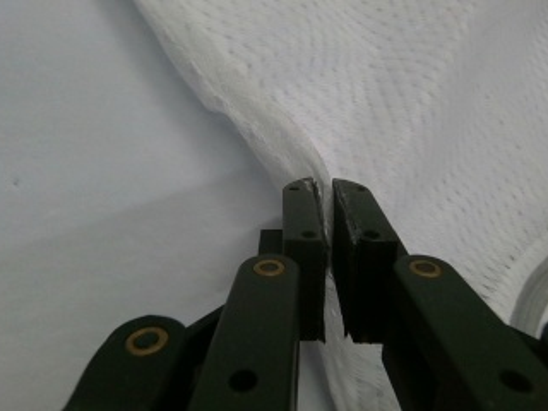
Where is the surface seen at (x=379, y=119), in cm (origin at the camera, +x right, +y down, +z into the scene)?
(4.2, -3.4, 14.5)

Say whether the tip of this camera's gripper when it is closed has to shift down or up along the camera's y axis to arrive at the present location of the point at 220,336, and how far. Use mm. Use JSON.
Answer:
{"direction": "down", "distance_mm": 18}

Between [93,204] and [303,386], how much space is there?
7.4cm

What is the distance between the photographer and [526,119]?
7.25 inches

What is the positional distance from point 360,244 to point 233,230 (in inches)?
1.82

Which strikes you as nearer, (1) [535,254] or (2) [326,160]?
(2) [326,160]

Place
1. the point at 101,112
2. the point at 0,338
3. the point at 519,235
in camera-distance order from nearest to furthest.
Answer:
the point at 0,338 < the point at 101,112 < the point at 519,235

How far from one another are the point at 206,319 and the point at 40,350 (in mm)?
49

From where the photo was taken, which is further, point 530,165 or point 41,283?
point 530,165

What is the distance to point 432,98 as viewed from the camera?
0.157 m

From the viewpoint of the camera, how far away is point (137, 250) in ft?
0.337

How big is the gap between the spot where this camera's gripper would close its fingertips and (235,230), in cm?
2.6

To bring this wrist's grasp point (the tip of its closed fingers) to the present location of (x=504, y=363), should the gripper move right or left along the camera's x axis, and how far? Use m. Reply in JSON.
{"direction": "right", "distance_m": 0.018}

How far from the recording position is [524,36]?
0.202 m

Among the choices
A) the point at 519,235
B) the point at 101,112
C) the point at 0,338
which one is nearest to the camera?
the point at 0,338

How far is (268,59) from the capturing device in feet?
0.441

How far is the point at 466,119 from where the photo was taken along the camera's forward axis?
16.7cm

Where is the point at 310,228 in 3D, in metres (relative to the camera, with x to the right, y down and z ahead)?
(0.008, 0.005, 0.083)

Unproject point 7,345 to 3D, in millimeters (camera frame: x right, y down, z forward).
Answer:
(-62, 32, 88)

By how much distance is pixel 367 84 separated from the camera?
14.9 cm

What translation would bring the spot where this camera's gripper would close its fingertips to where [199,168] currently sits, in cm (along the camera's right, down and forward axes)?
(-3.6, -1.3, 0.4)

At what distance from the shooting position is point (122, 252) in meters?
0.101

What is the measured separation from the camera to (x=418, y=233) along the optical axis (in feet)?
0.439

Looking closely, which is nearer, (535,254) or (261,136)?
(261,136)

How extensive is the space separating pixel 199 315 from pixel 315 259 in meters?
0.043

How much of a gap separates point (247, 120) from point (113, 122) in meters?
0.040

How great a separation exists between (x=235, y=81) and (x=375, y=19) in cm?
8.9
